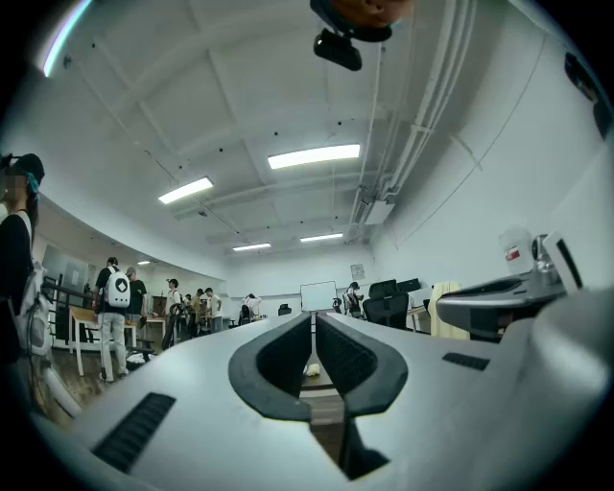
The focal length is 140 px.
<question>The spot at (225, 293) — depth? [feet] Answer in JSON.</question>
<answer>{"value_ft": 15.3}</answer>
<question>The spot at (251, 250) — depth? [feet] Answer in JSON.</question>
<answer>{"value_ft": 16.3}</answer>
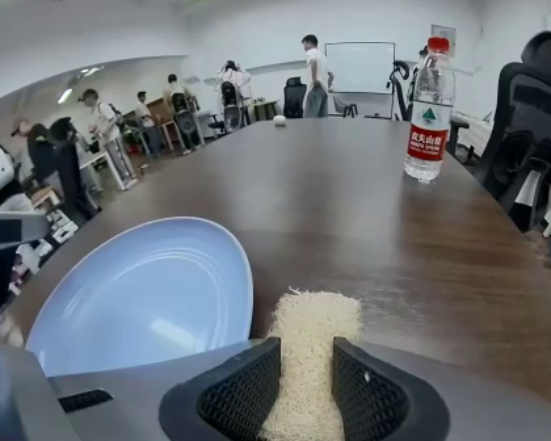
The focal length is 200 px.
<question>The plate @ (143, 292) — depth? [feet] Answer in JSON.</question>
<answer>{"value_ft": 0.6}</answer>
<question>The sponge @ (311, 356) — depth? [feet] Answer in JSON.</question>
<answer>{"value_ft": 0.3}</answer>
